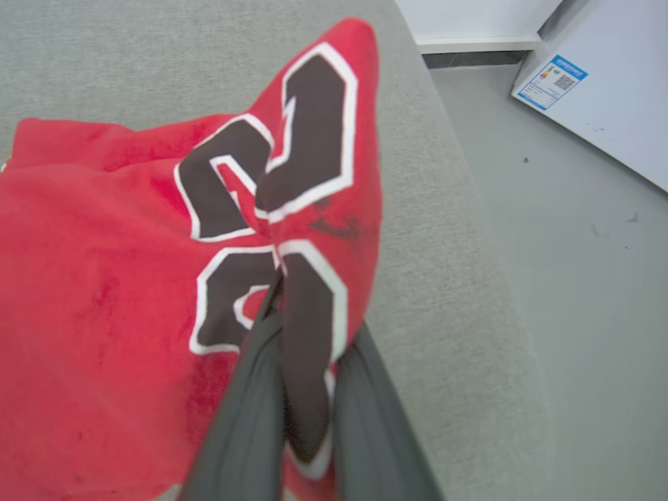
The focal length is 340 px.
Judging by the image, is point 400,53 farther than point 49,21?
Yes

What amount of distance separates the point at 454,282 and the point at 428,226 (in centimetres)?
3.7

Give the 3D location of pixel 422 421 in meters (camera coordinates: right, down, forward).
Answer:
(0.044, 0.086, 0.175)

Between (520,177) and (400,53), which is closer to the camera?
(400,53)

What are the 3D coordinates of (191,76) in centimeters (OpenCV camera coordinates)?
(-9.1, -11.3, 21.0)

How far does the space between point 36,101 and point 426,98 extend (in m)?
0.254

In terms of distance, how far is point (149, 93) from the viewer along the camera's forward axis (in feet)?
0.651

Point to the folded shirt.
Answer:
(33, 278)

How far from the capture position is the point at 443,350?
0.190 meters

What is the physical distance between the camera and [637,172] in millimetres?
800

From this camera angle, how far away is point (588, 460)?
0.560 meters

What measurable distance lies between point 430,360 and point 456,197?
0.348ft

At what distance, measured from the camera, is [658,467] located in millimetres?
577

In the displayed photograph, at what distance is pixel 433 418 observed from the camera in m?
0.177

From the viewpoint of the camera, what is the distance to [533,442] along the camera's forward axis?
7.24 inches

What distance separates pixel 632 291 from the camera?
2.275 feet

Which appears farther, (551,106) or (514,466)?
(551,106)

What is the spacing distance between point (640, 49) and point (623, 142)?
210 mm
